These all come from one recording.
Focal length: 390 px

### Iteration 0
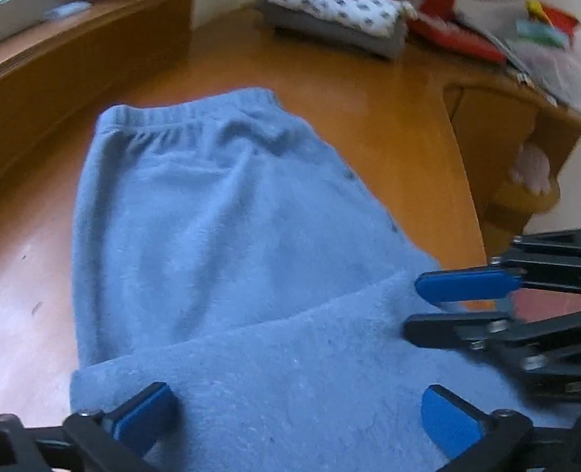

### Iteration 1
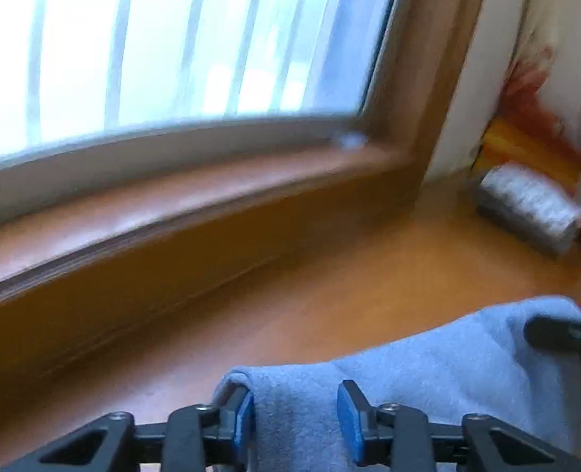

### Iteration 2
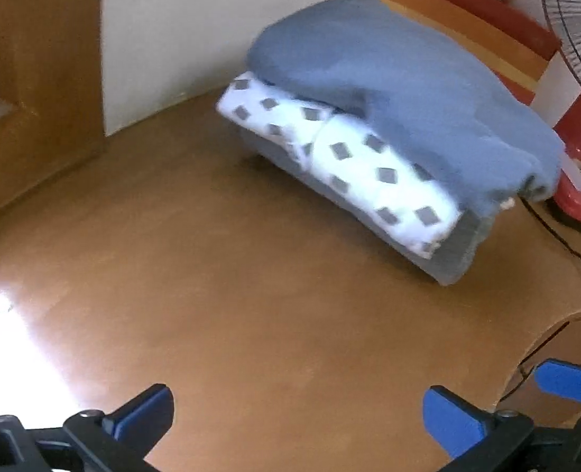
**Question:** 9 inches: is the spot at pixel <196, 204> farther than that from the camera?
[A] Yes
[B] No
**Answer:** [A]

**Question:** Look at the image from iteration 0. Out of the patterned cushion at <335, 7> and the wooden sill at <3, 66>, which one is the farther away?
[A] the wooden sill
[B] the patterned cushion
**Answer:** [B]

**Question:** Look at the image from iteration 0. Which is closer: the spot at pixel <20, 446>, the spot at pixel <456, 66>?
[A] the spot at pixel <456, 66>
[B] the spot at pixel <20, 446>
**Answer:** [B]

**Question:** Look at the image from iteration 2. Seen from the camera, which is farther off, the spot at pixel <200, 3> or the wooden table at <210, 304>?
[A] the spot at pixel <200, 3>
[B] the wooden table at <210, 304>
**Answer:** [A]

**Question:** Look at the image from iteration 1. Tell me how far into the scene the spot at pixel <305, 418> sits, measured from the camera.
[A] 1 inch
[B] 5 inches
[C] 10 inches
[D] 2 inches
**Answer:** [B]

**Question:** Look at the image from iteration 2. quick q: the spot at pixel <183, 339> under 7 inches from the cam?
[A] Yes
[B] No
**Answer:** [B]

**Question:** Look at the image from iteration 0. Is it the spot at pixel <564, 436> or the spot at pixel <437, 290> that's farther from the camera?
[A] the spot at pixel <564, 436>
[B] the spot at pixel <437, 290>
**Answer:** [B]

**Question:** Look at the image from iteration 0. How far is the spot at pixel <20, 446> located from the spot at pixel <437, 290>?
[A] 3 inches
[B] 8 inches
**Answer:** [B]

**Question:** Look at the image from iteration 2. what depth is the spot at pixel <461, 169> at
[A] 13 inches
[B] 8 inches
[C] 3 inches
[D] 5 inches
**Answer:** [B]

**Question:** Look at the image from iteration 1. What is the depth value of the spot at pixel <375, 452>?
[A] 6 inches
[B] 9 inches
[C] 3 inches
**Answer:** [C]

